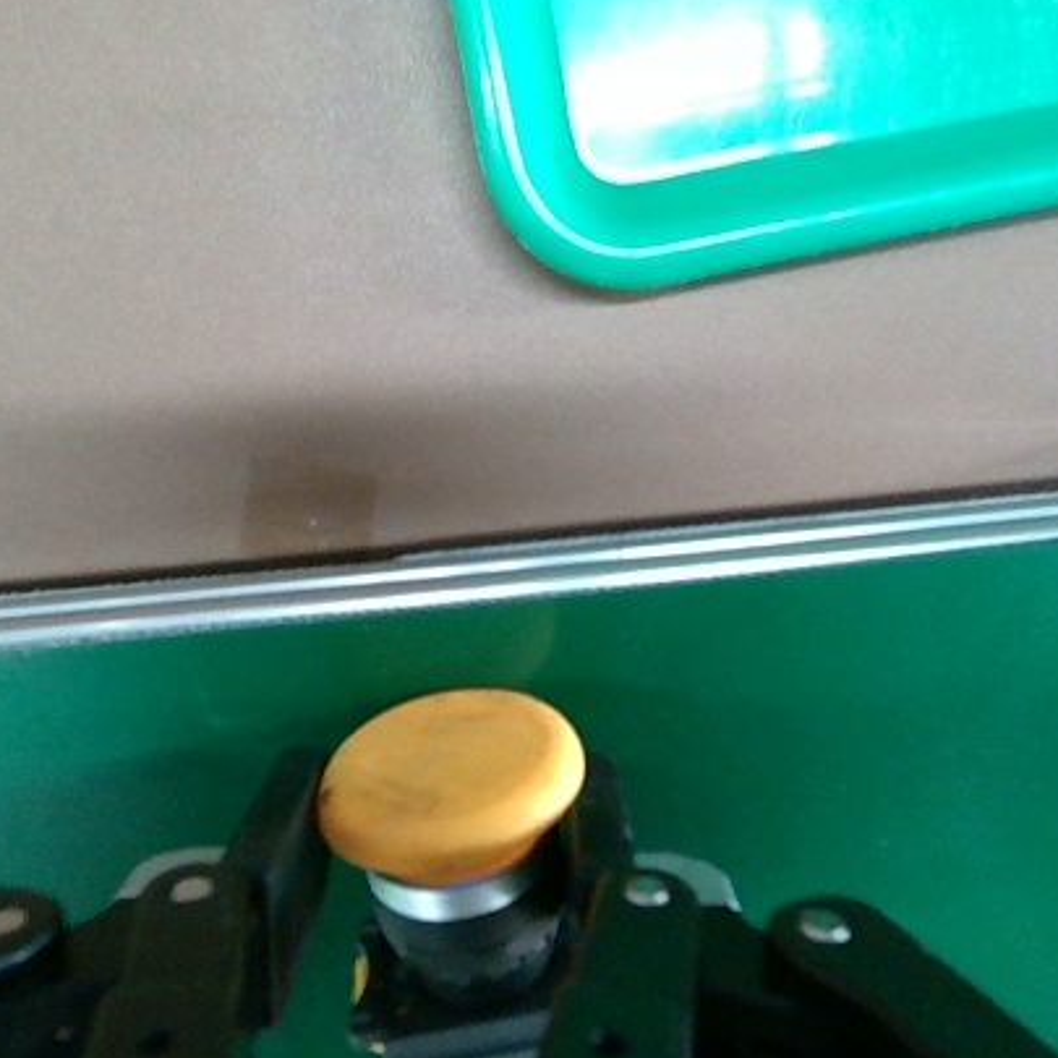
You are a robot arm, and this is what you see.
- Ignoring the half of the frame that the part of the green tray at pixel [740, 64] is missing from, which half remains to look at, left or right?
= right
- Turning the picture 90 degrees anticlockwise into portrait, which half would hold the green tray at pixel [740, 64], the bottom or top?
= top
